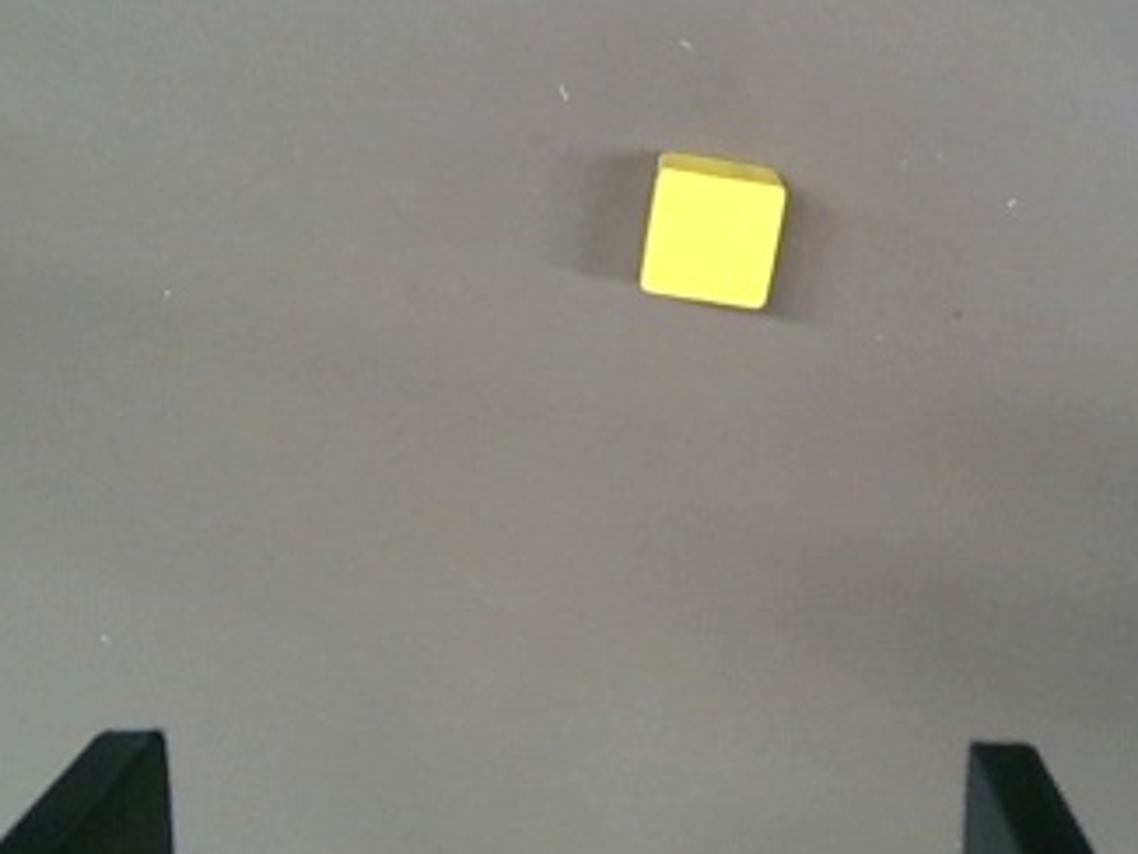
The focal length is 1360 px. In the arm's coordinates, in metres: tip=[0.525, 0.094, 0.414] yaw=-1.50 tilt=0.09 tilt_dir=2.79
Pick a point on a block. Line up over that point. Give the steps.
Block: at (719, 229)
Where the gripper would land: (668, 245)
Offset right in the image ≈ 0.020 m
Offset up in the image ≈ 0.007 m
Image right, in the arm's axes = (cos(yaw), sin(yaw)) = (cos(-1.50), sin(-1.50)) = (0.071, -0.997)
Image up, in the arm's axes = (-sin(yaw), cos(yaw)) = (0.997, 0.071)
Move = offset right × image right + offset up × image up = 0.020 × (0.071, -0.997) + 0.007 × (0.997, 0.071) = (0.008, -0.019) m
Goal = tip + move = (0.525, 0.094) + (0.008, -0.019) = (0.533, 0.075) m
Length of the move = √(0.008² + (-0.019)²) = 0.021 m
Already lined up (within 0.02 m)? 0.021 ≥ 0.02, so no
